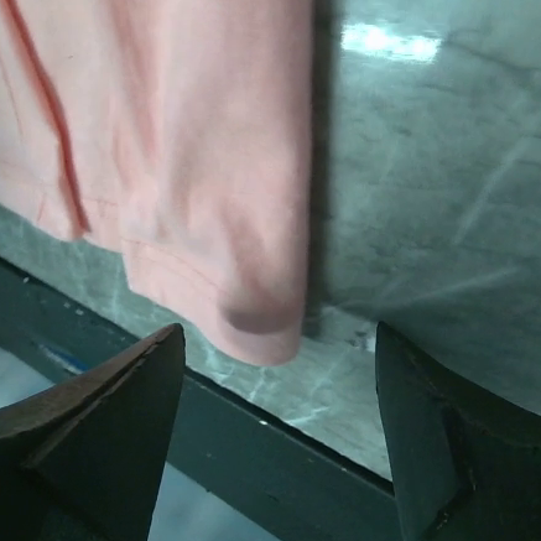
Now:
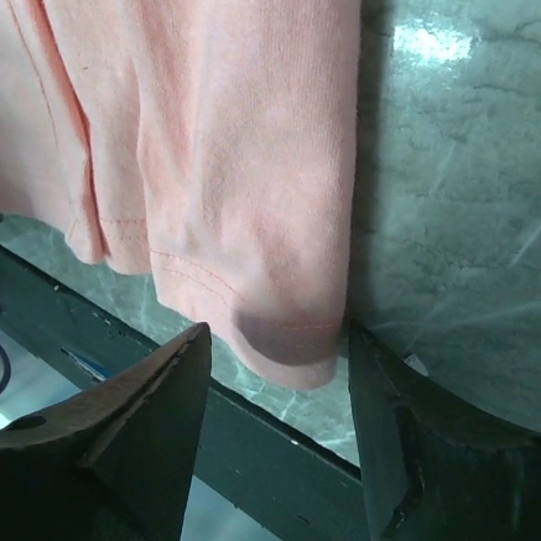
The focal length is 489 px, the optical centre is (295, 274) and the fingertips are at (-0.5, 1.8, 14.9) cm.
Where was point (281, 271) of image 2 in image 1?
[246, 254]
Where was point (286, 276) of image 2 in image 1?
[251, 259]
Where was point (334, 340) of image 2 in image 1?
[297, 319]
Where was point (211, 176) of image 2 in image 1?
[178, 165]
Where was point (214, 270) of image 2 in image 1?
[183, 256]
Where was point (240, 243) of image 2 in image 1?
[207, 228]
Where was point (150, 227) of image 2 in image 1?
[121, 216]
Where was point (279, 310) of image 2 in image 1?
[244, 291]
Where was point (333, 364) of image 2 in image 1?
[297, 343]
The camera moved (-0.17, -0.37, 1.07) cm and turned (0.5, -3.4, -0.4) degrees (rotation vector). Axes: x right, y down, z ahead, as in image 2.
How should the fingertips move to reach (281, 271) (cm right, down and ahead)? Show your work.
Same point in image 1: (246, 254)
Lens distortion: small
Without the rotation = (246, 254) rotated by (-0.5, 3.4, 0.4) degrees = (275, 258)
Shift in y = 258 − 271 = -13 px
Pixels from centre = 258 − 274 = -16 px
Depth = (focal length × move down − pixels from centre × move ahead) / shift = (489 × (-0.37) − (-16) × 1.07) / (-13) = (-180.93 − (-17.12)) / (-13) = -163.81 / (-13) = 12.6 cm
Right of the camera = (x − centre x) × depth / focal length = (281 − 295) × 12.6 / 489 = -0.4 cm
Down from the camera = (y − centre y) × depth / focal length = (271 − 274) × 12.6 / 489 = -0.1 cm
Offset = (right, down, depth) − fingertips = (-0.4, -0.1, 12.6) − (-0.5, 1.8, 14.9) = (0.1, -1.9, -2.3) cm
Would closing now pinch that exact spot? no
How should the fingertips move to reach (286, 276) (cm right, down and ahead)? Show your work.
Same point in image 1: (251, 259)
Lens distortion: small
Without the rotation = (251, 259) rotated by (-0.5, 3.4, 0.4) degrees = (280, 263)
Shift in y = 263 − 276 = -13 px
Pixels from centre = 263 − 274 = -11 px
Depth = (focal length × move down − pixels from centre × move ahead) / shift = (489 × (-0.37) − (-11) × 1.07) / (-13) = (-180.93 − (-11.77)) / (-13) = -169.16 / (-13) = 13.0 cm
Right of the camera = (x − centre x) × depth / focal length = (286 − 295) × 13.0 / 489 = -0.2 cm
Down from the camera = (y − centre y) × depth / focal length = (276 − 274) × 13.0 / 489 = 0.1 cm
Offset = (right, down, depth) − fingertips = (-0.2, 0.1, 13.0) − (-0.5, 1.8, 14.9) = (0.3, -1.7, -1.9) cm
Would closing now pinch that exact spot? no
